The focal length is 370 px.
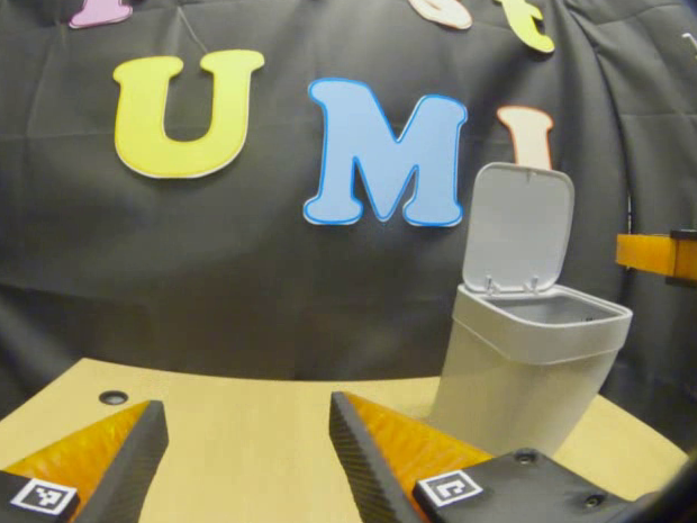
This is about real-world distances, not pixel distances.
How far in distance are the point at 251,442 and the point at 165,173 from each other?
409 millimetres

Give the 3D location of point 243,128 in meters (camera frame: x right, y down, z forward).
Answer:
(-0.134, -0.205, 0.440)

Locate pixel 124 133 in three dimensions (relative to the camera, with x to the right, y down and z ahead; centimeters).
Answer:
(-30.4, -20.8, 40.1)

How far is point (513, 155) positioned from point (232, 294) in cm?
50.4

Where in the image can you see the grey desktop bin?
[522, 379]

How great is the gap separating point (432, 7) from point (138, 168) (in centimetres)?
57.4

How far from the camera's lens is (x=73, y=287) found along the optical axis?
42.8cm

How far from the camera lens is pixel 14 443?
0.211m

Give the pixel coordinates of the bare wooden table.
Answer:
[241, 514]

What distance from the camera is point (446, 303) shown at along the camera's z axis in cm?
56.0

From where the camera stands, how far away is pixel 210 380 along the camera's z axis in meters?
0.484

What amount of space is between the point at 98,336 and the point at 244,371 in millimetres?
244

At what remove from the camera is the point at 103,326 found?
17.77 inches

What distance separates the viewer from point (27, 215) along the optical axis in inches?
15.23

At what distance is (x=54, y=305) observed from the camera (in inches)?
16.79

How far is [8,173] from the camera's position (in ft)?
1.190
